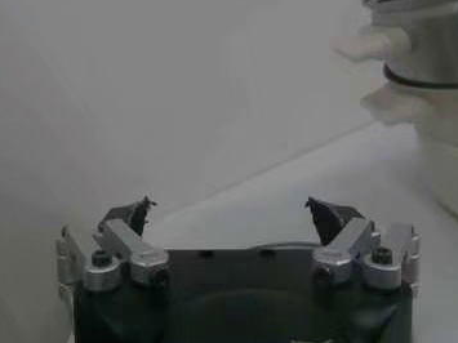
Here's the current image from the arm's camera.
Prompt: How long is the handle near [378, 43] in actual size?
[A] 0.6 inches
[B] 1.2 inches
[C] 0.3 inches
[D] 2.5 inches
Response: D

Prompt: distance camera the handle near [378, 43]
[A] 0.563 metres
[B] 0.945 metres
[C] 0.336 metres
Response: C

